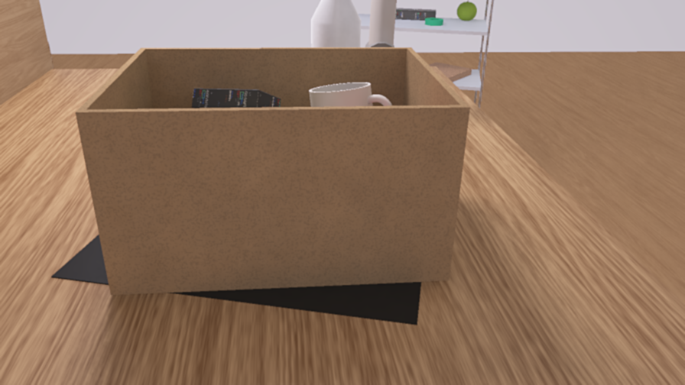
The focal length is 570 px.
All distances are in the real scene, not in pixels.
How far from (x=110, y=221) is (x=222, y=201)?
0.122 m

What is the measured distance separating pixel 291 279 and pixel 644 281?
1.427ft

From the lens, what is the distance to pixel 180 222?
627 mm

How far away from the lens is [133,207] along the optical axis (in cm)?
61.3

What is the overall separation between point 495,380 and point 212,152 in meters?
0.363

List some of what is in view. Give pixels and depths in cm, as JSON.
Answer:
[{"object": "box", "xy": [233, 98], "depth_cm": 76.4}]

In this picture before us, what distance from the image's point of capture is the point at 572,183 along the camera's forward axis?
2766 mm

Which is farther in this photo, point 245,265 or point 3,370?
point 245,265

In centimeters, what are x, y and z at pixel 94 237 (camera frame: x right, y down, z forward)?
(-33.7, 6.2, 77.6)

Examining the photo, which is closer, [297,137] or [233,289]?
[297,137]

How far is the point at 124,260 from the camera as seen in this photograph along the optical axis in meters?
0.641

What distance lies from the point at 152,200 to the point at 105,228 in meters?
0.063

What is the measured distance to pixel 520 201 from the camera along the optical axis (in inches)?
35.46

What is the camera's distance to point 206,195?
0.616 m

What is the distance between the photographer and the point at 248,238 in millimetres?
644

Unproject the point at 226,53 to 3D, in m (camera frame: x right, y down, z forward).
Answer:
(-0.170, -0.205, 0.838)

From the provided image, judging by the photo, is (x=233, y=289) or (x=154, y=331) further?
(x=233, y=289)

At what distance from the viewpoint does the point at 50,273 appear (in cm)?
69.8
